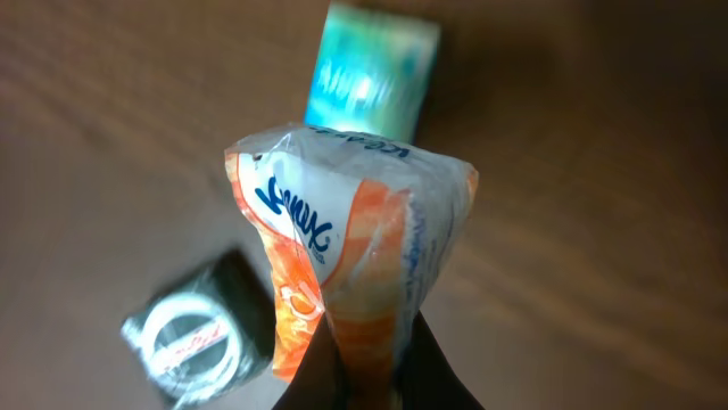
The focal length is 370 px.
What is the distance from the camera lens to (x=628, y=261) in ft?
0.630

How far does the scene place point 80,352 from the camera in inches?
9.11

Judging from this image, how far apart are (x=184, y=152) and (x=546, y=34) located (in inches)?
7.99

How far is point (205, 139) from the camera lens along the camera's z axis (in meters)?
0.208

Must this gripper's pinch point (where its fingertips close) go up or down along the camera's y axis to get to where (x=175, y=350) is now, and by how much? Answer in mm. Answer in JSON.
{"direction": "down", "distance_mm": 45}

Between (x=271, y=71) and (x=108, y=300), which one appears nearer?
(x=271, y=71)

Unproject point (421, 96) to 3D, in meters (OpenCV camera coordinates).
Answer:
(0.028, -0.050, 0.171)

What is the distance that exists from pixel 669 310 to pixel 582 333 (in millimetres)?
45

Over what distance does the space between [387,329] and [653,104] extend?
0.645 feet

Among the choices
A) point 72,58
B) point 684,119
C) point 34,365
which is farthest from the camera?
point 34,365

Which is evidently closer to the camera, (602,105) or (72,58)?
(602,105)

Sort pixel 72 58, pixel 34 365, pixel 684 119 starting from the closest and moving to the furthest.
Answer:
pixel 684 119
pixel 72 58
pixel 34 365

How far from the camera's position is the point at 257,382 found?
22.1 cm

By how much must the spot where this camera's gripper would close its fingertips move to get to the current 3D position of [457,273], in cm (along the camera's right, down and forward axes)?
(5.3, 0.4, 10.7)

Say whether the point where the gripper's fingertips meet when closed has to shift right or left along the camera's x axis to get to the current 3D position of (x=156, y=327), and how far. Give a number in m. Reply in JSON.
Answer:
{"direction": "left", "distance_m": 0.110}

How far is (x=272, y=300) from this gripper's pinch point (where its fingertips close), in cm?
13.2

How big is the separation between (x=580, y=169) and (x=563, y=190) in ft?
0.045

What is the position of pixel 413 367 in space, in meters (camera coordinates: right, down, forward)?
(0.009, 0.028, 0.064)

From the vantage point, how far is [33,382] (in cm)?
23.7

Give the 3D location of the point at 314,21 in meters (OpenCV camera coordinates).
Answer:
(-0.024, -0.096, 0.195)

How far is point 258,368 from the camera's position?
19.5 cm

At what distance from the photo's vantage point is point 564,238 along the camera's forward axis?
194mm

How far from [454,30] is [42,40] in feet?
0.763

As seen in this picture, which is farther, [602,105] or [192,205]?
[192,205]

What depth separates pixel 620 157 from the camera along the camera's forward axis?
0.187 m

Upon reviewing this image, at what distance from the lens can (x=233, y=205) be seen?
210mm

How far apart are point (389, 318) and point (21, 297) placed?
0.278 meters
